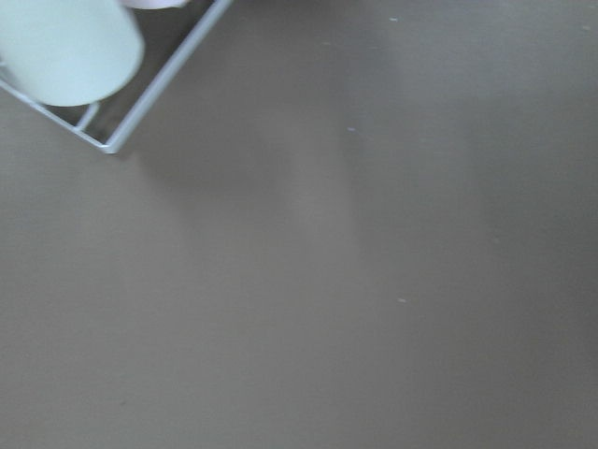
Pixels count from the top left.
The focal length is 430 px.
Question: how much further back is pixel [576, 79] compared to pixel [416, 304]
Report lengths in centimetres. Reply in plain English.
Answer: It's 5.1 centimetres deeper.

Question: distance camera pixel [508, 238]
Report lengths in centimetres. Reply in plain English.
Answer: Somewhere near 35.1 centimetres.

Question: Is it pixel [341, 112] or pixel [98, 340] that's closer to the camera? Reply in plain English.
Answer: Pixel [98, 340], by the look of it.

